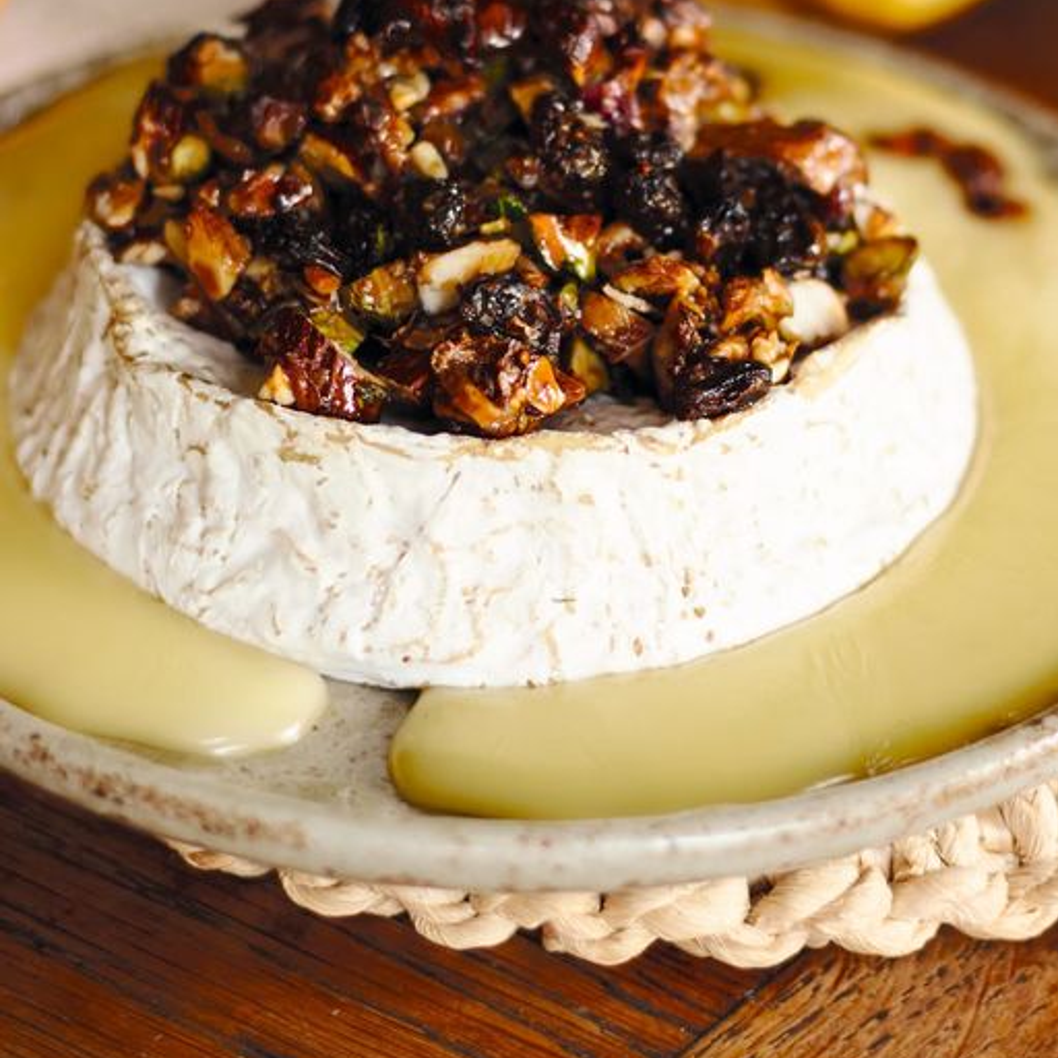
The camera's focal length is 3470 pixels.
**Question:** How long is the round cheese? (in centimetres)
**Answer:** Judging from the image, the round cheese is about 10.2 cm long.

